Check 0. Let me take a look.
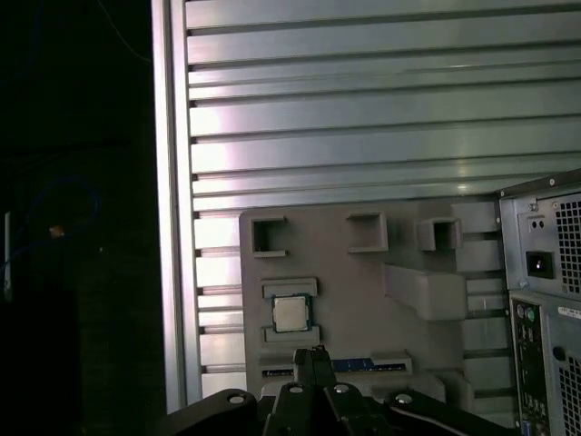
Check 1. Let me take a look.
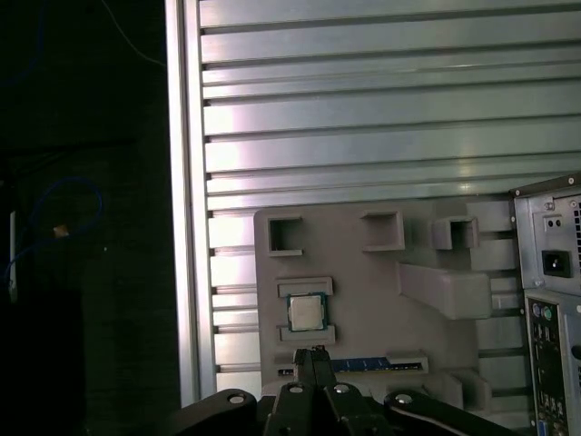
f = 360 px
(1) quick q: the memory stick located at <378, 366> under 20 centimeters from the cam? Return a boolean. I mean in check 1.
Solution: false
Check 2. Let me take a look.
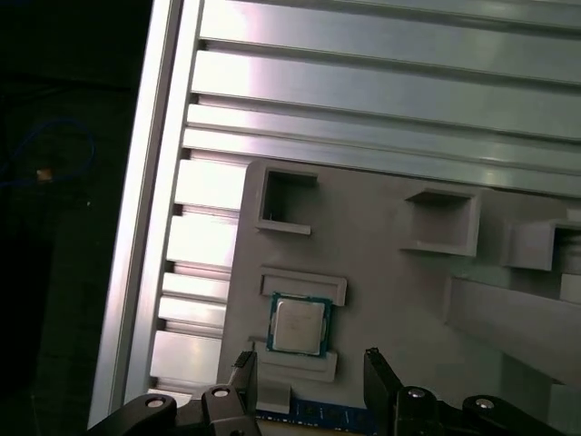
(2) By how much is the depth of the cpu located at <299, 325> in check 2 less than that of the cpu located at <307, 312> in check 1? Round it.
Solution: 13 centimeters
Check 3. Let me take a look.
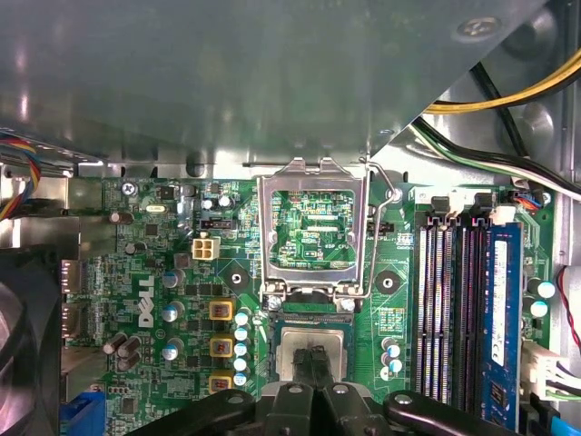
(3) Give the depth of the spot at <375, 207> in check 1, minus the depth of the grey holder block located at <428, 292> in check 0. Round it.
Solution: 15 centimeters
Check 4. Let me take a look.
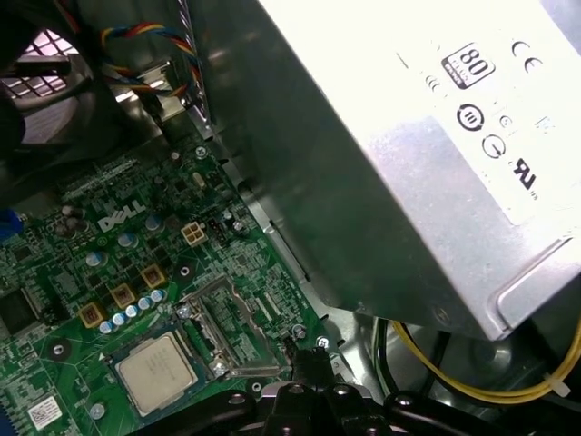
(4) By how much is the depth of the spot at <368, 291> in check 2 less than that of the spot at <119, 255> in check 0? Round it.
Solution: 101 centimeters
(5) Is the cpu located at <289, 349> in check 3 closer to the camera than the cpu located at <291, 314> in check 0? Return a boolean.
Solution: true
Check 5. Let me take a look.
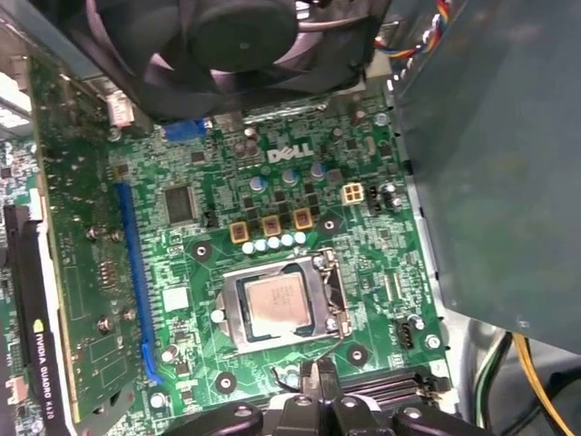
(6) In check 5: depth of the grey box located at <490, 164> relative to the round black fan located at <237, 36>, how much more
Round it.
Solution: 3 centimeters
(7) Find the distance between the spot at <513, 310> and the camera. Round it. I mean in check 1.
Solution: 37 centimeters
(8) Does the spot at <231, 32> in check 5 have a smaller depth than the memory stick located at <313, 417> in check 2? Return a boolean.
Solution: true
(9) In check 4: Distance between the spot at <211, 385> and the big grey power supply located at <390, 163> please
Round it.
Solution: 17 centimeters
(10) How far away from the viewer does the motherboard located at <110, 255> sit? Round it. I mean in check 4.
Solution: 20 centimeters
